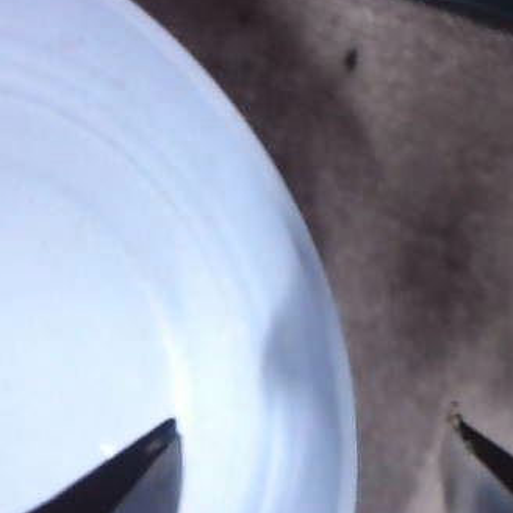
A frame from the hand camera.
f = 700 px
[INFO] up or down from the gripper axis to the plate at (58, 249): up
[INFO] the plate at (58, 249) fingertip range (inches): 2.9
